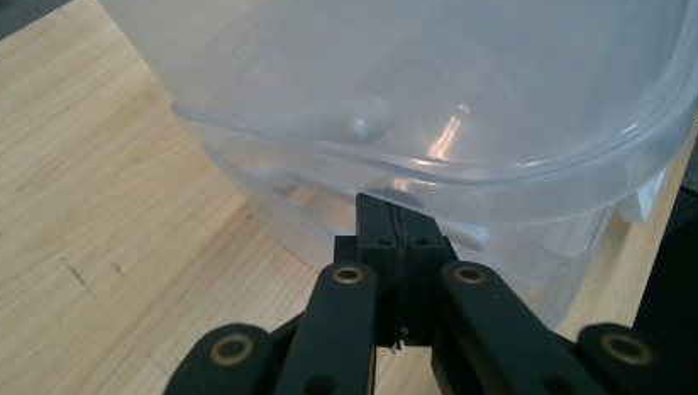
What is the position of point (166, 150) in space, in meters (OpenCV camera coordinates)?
(-0.152, -0.040, 0.305)

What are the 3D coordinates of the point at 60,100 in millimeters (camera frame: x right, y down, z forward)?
(-265, -89, 333)

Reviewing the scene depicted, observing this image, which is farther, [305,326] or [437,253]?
[437,253]

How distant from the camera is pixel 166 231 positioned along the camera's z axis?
0.882 feet

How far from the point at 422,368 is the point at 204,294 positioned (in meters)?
0.149

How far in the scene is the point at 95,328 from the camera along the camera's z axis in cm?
23.7

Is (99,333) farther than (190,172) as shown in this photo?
No

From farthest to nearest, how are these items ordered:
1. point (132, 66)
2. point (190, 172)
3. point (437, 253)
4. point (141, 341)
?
point (132, 66) → point (190, 172) → point (141, 341) → point (437, 253)

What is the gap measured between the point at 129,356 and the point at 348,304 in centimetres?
22.7

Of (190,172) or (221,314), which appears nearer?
(221,314)

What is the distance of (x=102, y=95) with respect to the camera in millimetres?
335

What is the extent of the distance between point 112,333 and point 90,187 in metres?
0.121

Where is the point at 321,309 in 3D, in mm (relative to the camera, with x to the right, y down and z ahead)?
(-5, 20, 64)

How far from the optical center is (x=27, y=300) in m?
0.246

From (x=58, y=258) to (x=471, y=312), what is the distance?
30.3 centimetres

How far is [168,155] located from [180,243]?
0.271 ft

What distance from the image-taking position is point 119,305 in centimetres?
24.3

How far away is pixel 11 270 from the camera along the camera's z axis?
256 mm

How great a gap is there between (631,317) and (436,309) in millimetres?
225

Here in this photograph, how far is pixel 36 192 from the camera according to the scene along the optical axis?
0.287m

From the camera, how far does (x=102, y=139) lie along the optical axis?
311 millimetres

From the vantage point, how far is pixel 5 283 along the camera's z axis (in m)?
0.252

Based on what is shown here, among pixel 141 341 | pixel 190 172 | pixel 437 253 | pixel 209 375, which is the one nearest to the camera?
pixel 209 375
